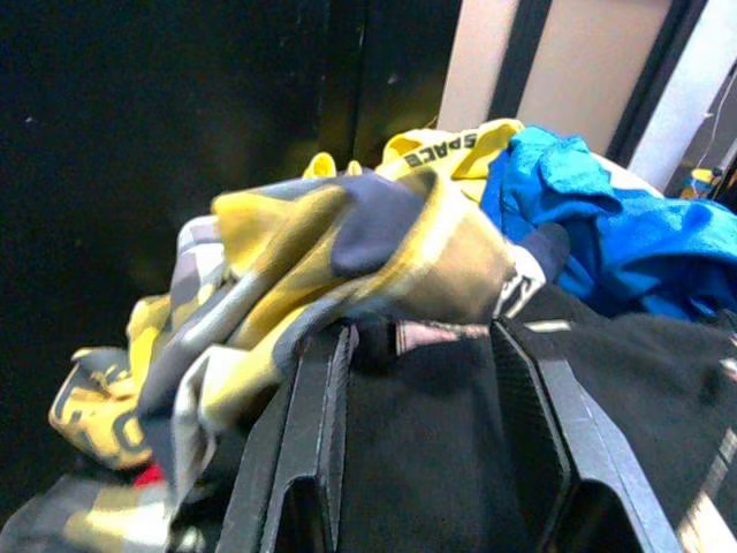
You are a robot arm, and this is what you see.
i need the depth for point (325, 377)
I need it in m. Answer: 0.082 m
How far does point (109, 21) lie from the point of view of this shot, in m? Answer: 0.278 m
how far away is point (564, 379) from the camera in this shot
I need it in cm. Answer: 8.0 cm
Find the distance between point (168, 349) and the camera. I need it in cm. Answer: 12.7 cm
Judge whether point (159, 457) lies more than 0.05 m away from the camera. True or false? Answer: True
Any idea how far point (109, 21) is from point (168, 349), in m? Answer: 0.250 m
